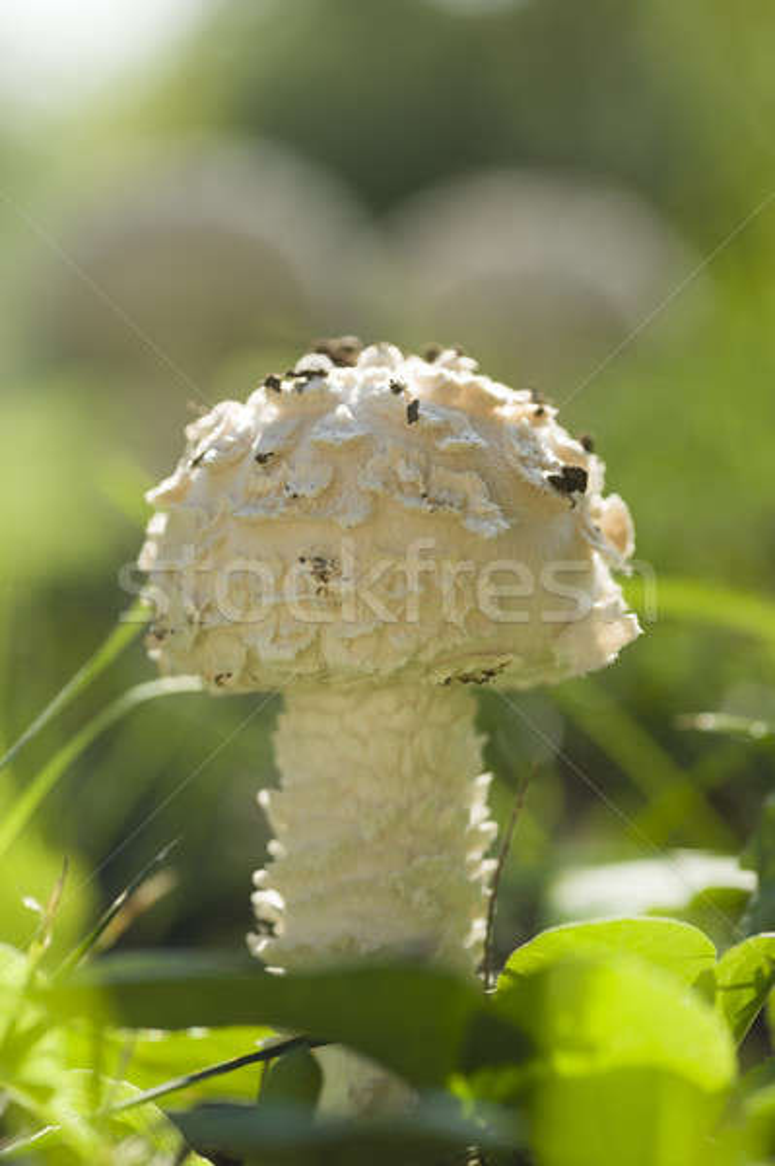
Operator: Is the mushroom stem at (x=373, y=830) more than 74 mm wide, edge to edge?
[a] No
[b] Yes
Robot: [a] No
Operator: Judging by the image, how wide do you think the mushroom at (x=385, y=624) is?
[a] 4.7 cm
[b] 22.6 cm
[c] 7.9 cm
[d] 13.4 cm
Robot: [c] 7.9 cm
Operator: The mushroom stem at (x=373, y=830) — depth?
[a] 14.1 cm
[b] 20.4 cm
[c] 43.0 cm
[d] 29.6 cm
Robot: [d] 29.6 cm
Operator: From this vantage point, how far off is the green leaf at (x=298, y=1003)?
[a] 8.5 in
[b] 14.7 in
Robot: [a] 8.5 in
